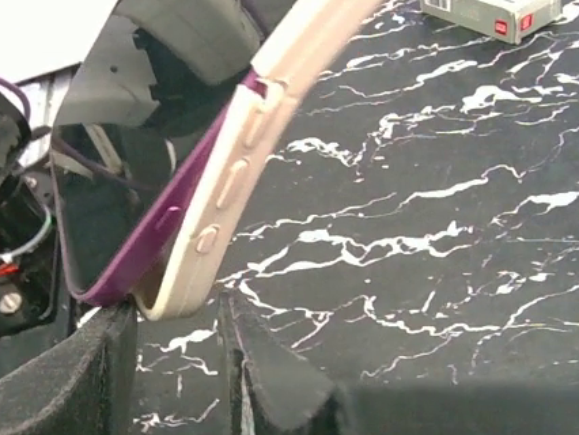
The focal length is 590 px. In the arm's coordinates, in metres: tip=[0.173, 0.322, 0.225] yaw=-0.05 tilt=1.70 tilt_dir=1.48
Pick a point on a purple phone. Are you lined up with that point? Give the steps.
Purple phone: pixel (163, 70)
Where the gripper would land if lowered vertically: (175, 301)
Gap right in the picture ≈ 0.017 m (measured in the arm's xy plane; from this camera angle, the point appears left of the landing spot)
Gap up in the picture ≈ 0.010 m
Picture right, in the arm's axes = (cos(yaw), sin(yaw)) = (cos(-0.05), sin(-0.05)) = (0.999, -0.050)
Picture up, in the arm's axes = (-sin(yaw), cos(yaw)) = (0.050, 0.999)
Move = gap right × picture right + gap up × picture up = 0.017 × (0.999, -0.050) + 0.010 × (0.050, 0.999) = (0.017, 0.009) m
New position = tip + move = (0.173, 0.322) + (0.017, 0.009) = (0.190, 0.331) m
Length of the move = √(0.017² + 0.009²) = 0.019 m
Lined up (within 0.02 m)? 0.019 < 0.02, so yes
